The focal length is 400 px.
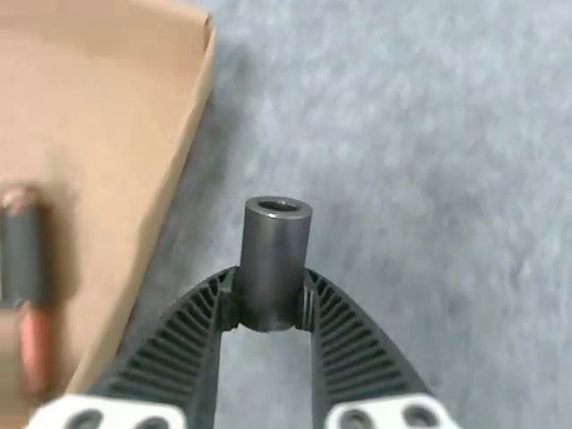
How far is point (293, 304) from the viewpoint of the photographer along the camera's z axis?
115 mm

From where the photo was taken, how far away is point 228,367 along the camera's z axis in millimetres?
158

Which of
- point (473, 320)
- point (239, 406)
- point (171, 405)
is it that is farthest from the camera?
point (473, 320)

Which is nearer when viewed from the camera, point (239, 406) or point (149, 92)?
point (239, 406)

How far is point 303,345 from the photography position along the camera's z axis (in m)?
0.165

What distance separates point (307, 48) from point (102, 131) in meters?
0.119

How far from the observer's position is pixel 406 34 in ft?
0.788

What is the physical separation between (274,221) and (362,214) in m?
0.099

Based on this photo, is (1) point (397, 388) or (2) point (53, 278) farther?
(2) point (53, 278)

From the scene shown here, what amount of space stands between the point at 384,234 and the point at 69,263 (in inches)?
5.54

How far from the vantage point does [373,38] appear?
0.775 ft

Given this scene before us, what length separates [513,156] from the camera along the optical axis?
21.9cm

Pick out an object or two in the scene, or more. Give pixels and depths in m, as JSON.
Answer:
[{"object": "sleeve", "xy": [278, 246], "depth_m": 0.107}]

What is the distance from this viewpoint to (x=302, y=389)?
158mm

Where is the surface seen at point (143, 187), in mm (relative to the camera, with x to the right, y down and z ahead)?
(-70, -13, 188)

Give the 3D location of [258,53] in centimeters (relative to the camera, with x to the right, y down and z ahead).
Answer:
(-2.0, -9.0, 22.4)

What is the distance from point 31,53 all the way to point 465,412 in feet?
0.867

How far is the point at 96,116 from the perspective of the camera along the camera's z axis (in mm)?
197
